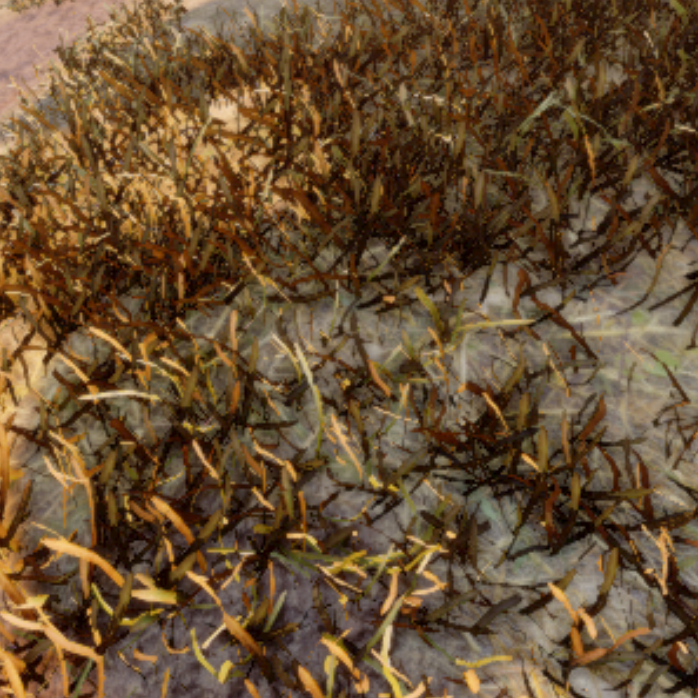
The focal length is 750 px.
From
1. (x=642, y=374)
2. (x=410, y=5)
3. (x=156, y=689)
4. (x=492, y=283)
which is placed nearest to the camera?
(x=156, y=689)

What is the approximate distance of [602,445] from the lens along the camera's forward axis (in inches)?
109

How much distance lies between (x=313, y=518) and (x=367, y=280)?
1.04 meters

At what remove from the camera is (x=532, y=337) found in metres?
3.16

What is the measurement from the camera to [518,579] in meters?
2.62

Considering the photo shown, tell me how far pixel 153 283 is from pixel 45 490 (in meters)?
0.88

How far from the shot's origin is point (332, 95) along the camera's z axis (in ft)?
13.5

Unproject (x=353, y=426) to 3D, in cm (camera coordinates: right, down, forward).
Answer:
(0, 26, 295)

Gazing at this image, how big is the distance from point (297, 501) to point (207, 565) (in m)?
0.39

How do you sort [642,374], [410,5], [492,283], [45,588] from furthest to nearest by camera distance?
[410,5] → [492,283] → [642,374] → [45,588]

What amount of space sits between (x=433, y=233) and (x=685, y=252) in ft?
3.53

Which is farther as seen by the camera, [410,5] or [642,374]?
[410,5]

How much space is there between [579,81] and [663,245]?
1.01 meters

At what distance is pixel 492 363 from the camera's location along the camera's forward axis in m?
2.95

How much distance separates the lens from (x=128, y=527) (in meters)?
2.58

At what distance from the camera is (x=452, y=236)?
330 cm

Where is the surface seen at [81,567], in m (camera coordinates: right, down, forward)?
(-0.86, 0.66, 2.48)

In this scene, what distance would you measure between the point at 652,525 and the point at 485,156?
1931mm

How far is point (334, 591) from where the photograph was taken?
8.56 ft

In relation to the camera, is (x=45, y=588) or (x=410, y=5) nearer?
(x=45, y=588)

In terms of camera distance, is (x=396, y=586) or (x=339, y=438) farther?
(x=339, y=438)

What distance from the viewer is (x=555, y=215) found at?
306 cm

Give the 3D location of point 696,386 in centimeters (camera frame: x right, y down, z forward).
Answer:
(125, 10, 300)
